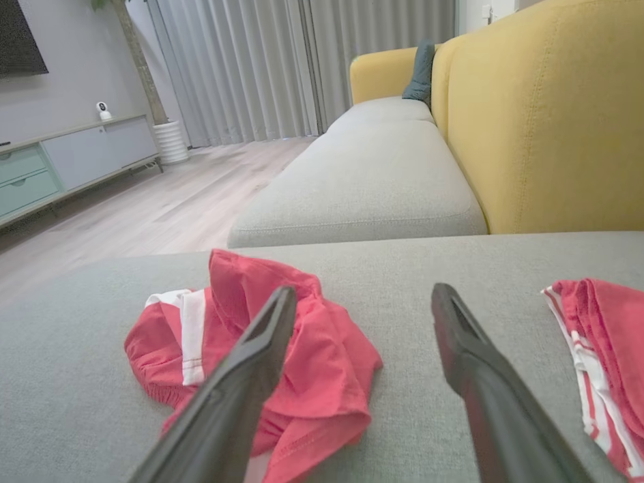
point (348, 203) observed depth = 28.4 inches
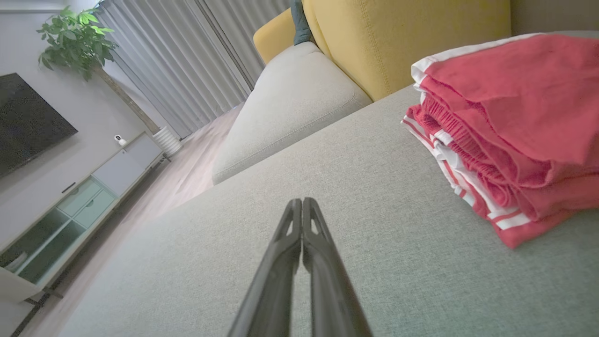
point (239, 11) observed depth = 121.9 inches
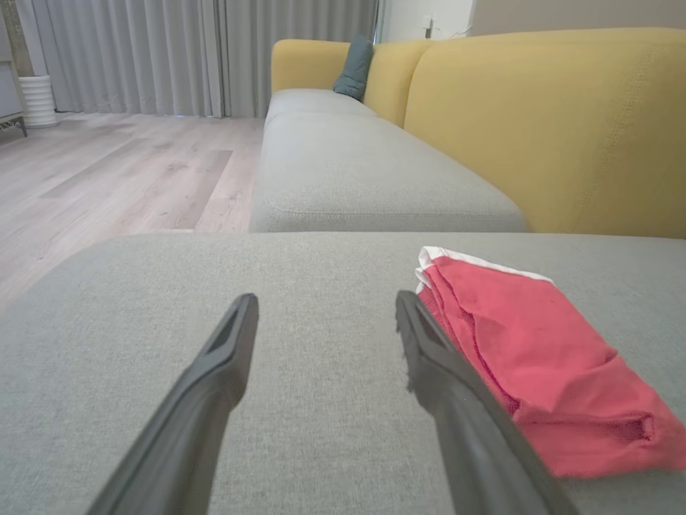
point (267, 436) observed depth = 8.3 inches
